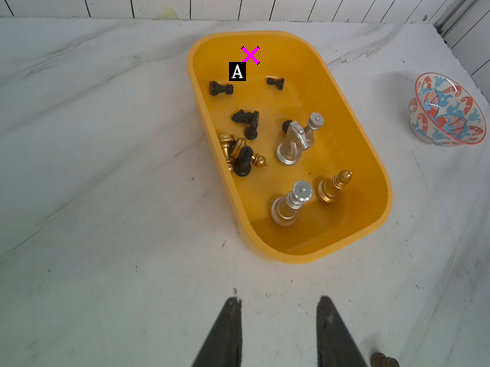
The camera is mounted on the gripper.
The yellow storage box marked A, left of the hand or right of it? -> left
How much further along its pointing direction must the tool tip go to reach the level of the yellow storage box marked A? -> 11.5 inches
